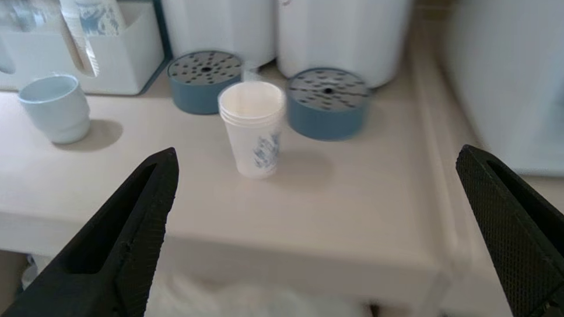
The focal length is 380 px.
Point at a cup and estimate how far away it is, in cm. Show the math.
Position in the image: (52, 97)
Edge pixels: (43, 78), (72, 142)
Apparent size = √((72 − 43)² + (142 − 78)²) = 70 px
True size ≈ 9.6 cm
Distance = focal length × true size ÷ apparent size = 380 × 9.6 ÷ 70 = 52.1 cm
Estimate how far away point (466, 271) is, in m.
0.380
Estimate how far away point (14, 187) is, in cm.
46.8
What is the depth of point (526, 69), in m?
0.409
